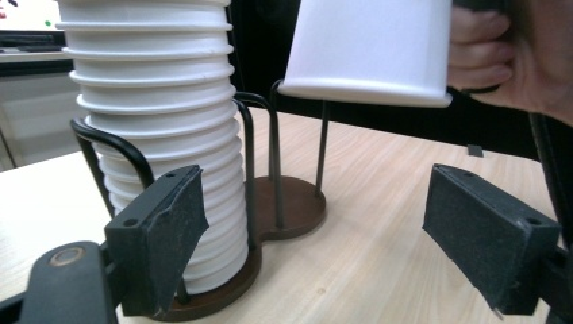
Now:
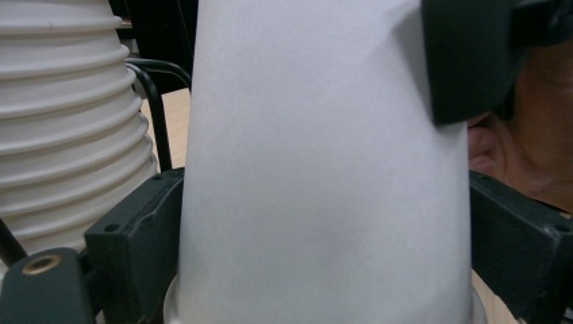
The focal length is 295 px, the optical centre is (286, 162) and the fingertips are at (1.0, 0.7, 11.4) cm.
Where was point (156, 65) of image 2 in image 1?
[246, 97]
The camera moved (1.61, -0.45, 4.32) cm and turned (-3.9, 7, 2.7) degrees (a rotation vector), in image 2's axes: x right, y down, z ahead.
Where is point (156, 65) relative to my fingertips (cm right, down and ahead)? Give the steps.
In image 1: (246, 97)
Lens distortion: small
With the camera's turn undone = (246, 97) rotated by (3.9, -7, -2.7) degrees = (204, 77)
Shift in x = 204 - 156 = 48 px
Pixels from centre = 204 - 286 = -82 px
Depth = (focal length * move right - pixels from centre * move ahead) / shift = (295 * 1.61 - (-82) * 4.32) / 48 = (474.95 - (-354.24)) / 48 = 829.19 / 48 = 17.3 cm
Right of the camera = (x - centre x) * depth / focal length = (156 - 286) * 17.3 / 295 = -7.6 cm
Down from the camera = (y - centre y) * depth / focal length = (65 - 162) * 17.3 / 295 = -5.7 cm
Offset = (right, down, depth) - fingertips = (-7.6, -5.7, 17.3) - (1.0, 0.7, 11.4) = (-8.6, -6.4, 5.9) cm
Between the fingers? no
